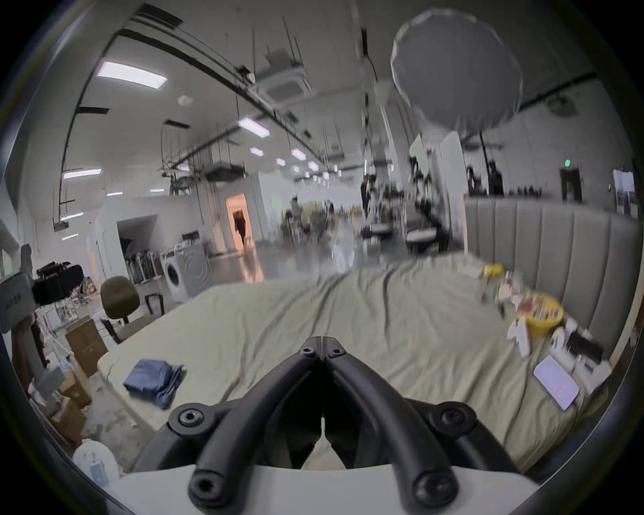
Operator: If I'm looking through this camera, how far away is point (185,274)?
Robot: Somewhere near 231.2 cm.
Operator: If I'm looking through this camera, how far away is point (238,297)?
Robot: Somewhere near 110.0 cm.
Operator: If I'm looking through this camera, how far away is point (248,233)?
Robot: Somewhere near 749.7 cm.
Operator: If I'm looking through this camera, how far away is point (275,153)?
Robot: Somewhere near 710.9 cm.
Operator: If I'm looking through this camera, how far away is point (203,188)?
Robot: Somewhere near 686.3 cm.
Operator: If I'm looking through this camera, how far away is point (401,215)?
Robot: Somewhere near 405.7 cm.
